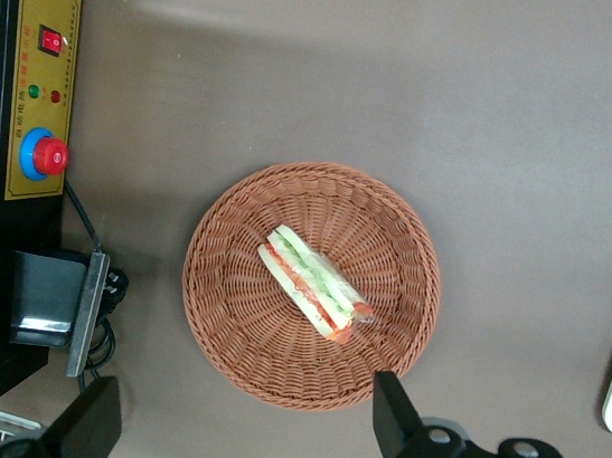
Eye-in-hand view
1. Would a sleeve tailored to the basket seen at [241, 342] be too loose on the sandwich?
Yes.
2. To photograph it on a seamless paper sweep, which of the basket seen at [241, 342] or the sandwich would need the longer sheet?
The basket.
